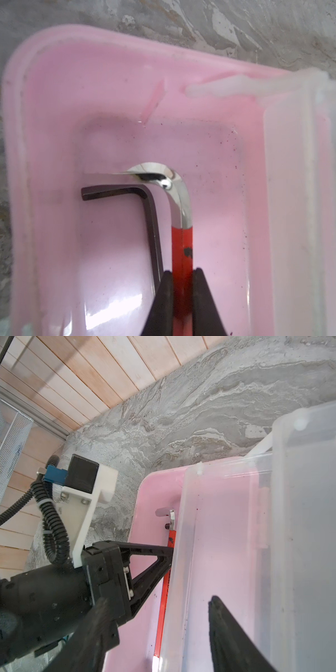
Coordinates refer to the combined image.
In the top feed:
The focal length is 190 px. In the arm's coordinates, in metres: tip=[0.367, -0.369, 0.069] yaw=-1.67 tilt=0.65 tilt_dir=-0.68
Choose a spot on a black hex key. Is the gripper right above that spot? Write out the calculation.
Black hex key: pixel (151, 221)
Spot straight below the gripper: (180, 282)
Offset right in the picture ≈ -0.003 m
Offset up in the picture ≈ 0.021 m
Picture right, in the arm's axes = (cos(yaw), sin(yaw)) = (cos(-1.67), sin(-1.67)) = (-0.099, -0.995)
Picture up, in the arm's axes = (-sin(yaw), cos(yaw)) = (0.995, -0.099)
Move = offset right * picture right + offset up * picture up = -0.003 * (-0.099, -0.995) + 0.021 * (0.995, -0.099) = (0.021, 0.001) m
New position = tip + move = (0.367, -0.369) + (0.021, 0.001) = (0.388, -0.368) m
Length of the move = sqrt(0.021^2 + 0.001^2) = 0.021 m
Lined up (within 0.02 m)? 0.021 >= 0.02, so no
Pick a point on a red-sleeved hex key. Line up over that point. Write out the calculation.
Red-sleeved hex key: pixel (182, 241)
Spot straight below the gripper: (180, 282)
Offset right in the picture ≈ -0.001 m
Offset up in the picture ≈ 0.020 m
Picture right, in the arm's axes = (cos(yaw), sin(yaw)) = (cos(-1.67), sin(-1.67)) = (-0.099, -0.995)
Picture up, in the arm's axes = (-sin(yaw), cos(yaw)) = (0.995, -0.099)
Move = offset right * picture right + offset up * picture up = -0.001 * (-0.099, -0.995) + 0.020 * (0.995, -0.099) = (0.020, -0.001) m
New position = tip + move = (0.367, -0.369) + (0.020, -0.001) = (0.387, -0.370) m
Length of the move = sqrt(0.020^2 + (-0.001)^2) = 0.02002 m
Lined up already (within 0.02 m)? 0.02002 >= 0.02, so no
